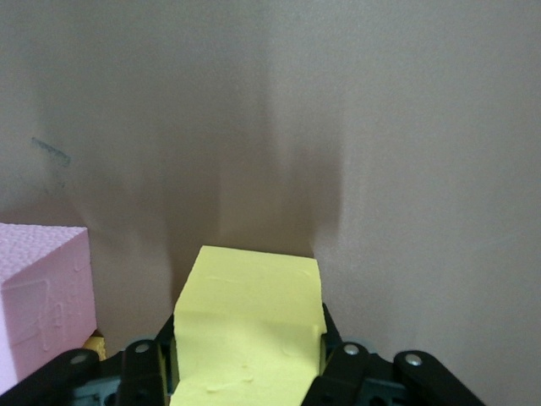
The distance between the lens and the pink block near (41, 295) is 14cm.
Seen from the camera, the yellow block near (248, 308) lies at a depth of 13cm.
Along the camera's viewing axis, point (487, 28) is 15cm out.
